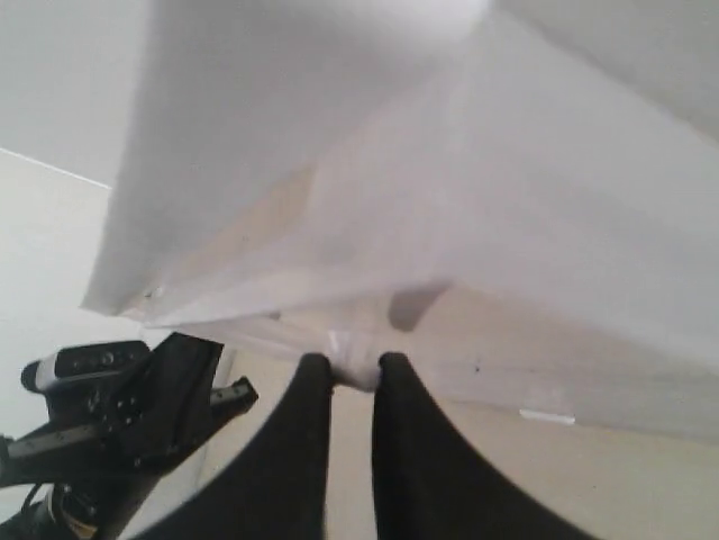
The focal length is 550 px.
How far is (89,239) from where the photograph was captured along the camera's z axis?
0.837 metres

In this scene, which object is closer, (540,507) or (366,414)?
(540,507)

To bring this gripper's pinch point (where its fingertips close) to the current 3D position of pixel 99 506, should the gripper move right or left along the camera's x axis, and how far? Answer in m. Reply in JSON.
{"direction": "left", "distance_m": 0.158}

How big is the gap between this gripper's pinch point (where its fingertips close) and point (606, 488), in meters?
0.206

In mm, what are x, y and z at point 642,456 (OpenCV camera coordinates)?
(130, 96, 256)

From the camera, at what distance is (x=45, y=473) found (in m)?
0.300

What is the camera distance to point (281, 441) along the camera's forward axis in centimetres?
8.1

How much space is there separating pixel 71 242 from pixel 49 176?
0.102m

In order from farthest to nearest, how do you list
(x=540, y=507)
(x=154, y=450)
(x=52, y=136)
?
(x=52, y=136), (x=154, y=450), (x=540, y=507)

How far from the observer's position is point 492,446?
0.343 m

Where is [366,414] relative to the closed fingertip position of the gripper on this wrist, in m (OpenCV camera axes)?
(0.008, 0.116, 0.371)

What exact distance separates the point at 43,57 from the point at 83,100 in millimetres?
74

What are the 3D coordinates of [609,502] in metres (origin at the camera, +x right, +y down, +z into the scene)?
(0.118, 0.120, 0.262)

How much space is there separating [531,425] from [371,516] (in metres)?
0.175

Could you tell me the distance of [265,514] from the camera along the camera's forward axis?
63mm

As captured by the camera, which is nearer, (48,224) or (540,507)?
(540,507)

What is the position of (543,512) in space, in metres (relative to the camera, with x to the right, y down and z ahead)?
(0.021, 0.031, 0.065)

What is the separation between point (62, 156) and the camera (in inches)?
30.28

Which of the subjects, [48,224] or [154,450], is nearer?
[154,450]

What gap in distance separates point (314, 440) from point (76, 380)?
0.348m

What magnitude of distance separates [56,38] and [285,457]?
1.791 ft

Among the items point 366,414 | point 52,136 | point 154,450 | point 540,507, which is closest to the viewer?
point 540,507

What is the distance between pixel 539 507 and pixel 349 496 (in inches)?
17.28

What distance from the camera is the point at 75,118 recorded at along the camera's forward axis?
0.655 meters

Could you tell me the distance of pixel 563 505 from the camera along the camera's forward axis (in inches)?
11.19

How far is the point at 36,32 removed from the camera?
0.497 meters

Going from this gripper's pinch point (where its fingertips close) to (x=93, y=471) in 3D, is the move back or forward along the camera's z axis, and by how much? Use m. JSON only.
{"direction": "forward", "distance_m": 0.201}
